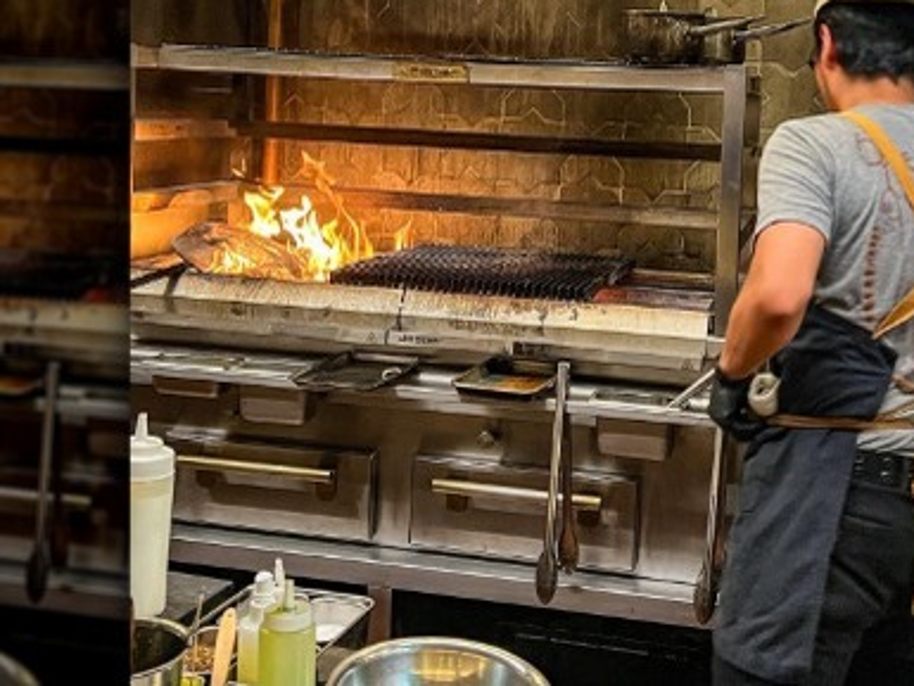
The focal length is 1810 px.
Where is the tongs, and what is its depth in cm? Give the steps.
Location: (559, 497)
Edge pixels: (549, 601), (566, 364)
Span in pixels = sqrt((566 - 549)**2 + (601 - 364)**2) = 238 px
True span ~ 37.9 cm
Depth = focal length * true span / span in pixels = 1810 * 37.9 / 238 = 288.2 cm
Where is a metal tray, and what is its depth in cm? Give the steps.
Location: (354, 371)
Edge pixels: (290, 378), (416, 364)
Span in pixels = sqrt((416 - 290)**2 + (378 - 364)**2) = 127 px
True span ~ 20.5 cm
Depth = focal length * true span / span in pixels = 1810 * 20.5 / 127 = 292.2 cm
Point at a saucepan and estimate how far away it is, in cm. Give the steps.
Location: (692, 36)
Edge pixels: (625, 39), (808, 20)
Span in pixels = sqrt((808 - 625)**2 + (39 - 20)**2) = 184 px
True span ~ 28.7 cm
Depth = focal length * true span / span in pixels = 1810 * 28.7 / 184 = 282.3 cm
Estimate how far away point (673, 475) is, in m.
2.852
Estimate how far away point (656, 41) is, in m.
2.845
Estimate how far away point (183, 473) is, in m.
3.043
